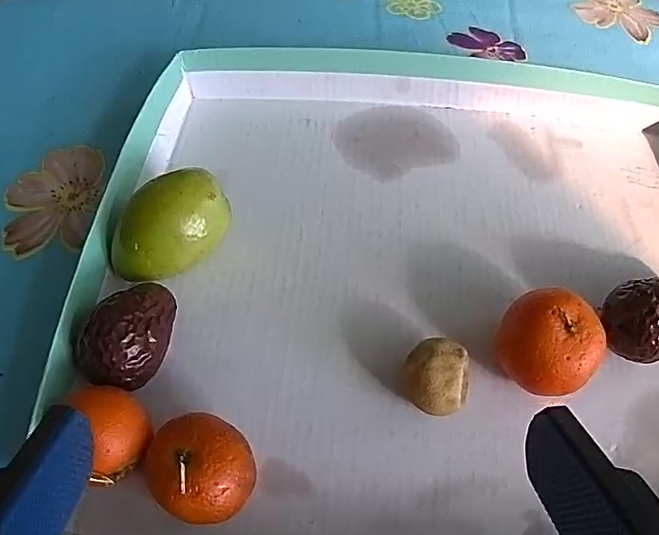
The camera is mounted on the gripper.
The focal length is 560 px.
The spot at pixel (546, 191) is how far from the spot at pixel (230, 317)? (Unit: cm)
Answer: Roughly 15.6 centimeters.
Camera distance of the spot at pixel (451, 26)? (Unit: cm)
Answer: About 32.2 centimeters from the camera.
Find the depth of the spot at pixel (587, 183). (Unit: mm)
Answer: About 252 millimeters from the camera.
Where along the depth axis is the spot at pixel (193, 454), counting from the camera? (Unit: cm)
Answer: That's 16.0 centimeters.
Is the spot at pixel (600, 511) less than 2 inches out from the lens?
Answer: No.
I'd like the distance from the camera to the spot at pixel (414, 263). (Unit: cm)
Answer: I'd estimate 22.9 centimeters.
